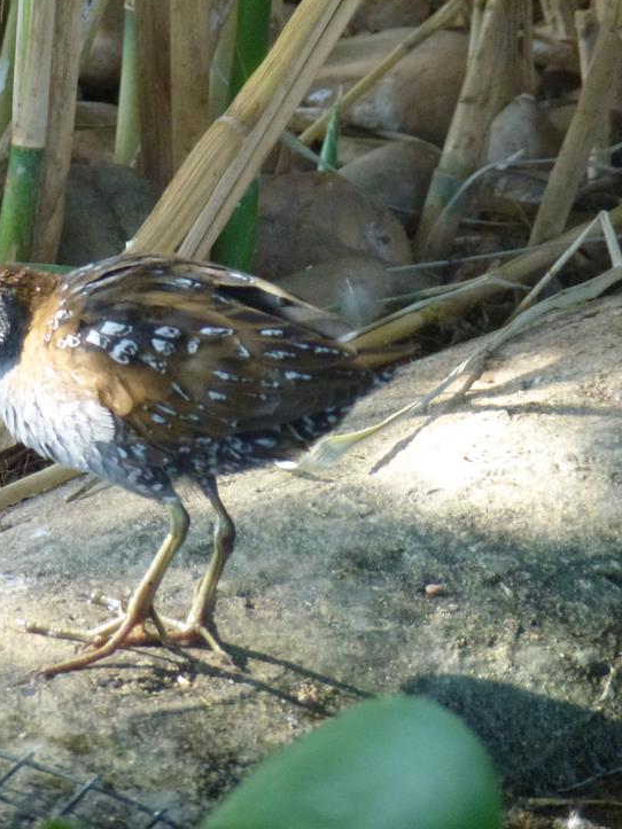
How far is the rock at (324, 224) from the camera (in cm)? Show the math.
Endpoints: (254, 255), (410, 240)
Actual size ≈ 4.6 cm
Apparent size = √((410 - 254)² + (255 - 240)²) = 157 px
Focal length ≈ 12940 px
Depth = focal length · actual size / apparent size = 12940 · 4.6 / 157 = 379.1 cm
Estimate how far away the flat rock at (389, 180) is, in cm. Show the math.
Endpoints: (339, 169), (413, 233)
Actual size ≈ 2.9 cm
Apparent size = √((413 - 339)² + (233 - 169)²) = 98 px
Depth = focal length · actual size / apparent size = 12940 · 2.9 / 98 = 382.9 cm
